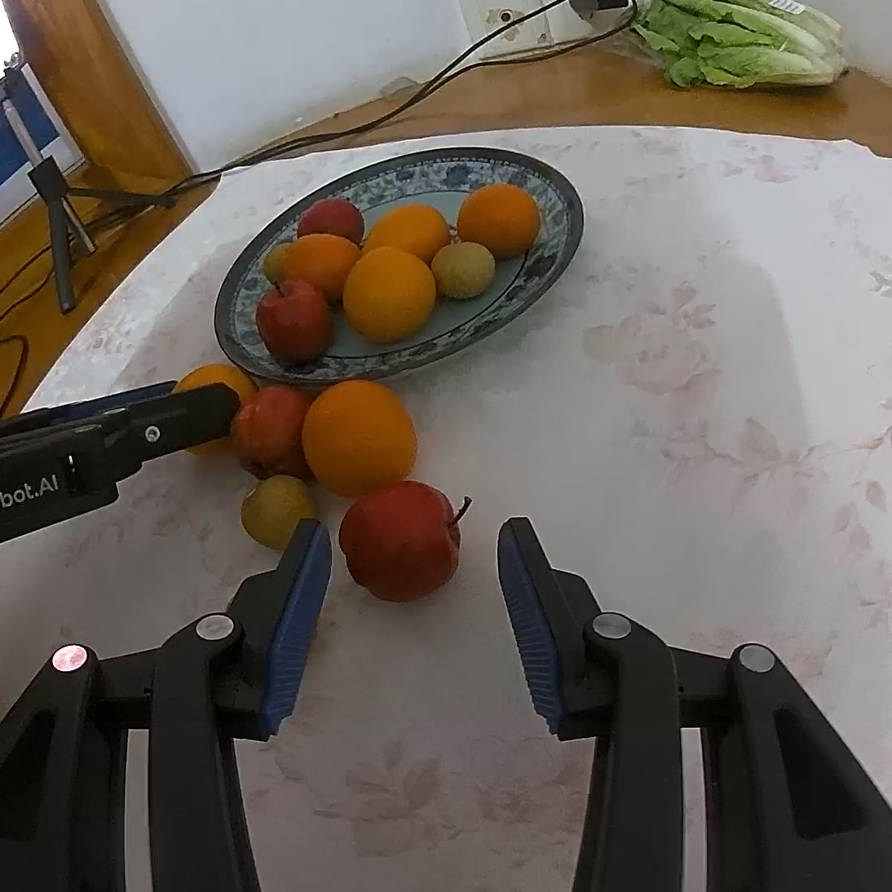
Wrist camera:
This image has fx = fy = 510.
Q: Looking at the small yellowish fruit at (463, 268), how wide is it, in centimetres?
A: 2.4 centimetres.
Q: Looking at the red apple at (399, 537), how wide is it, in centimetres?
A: 3.1 centimetres.
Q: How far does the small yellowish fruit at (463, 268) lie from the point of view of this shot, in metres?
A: 0.183 metres.
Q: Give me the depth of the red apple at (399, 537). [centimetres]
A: 12.0 centimetres.
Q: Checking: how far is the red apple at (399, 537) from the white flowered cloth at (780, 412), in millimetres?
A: 124 millimetres.
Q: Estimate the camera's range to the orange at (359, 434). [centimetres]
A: 14.0 centimetres.
